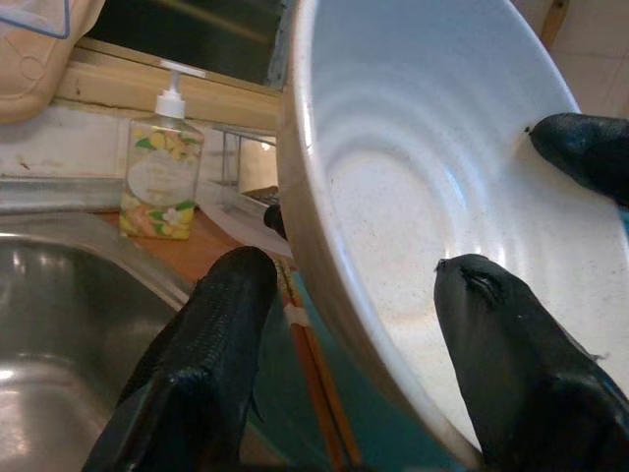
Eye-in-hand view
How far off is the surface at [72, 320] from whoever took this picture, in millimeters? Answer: 378 millimeters.
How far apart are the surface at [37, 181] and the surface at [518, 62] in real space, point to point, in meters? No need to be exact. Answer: 0.47 meters.
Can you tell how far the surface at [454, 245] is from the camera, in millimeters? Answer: 176 millimeters.
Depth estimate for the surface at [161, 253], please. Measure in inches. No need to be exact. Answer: 16 inches.
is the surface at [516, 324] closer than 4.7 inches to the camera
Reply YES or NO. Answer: YES.
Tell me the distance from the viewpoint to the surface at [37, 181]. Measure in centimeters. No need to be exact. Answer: 43 centimeters.
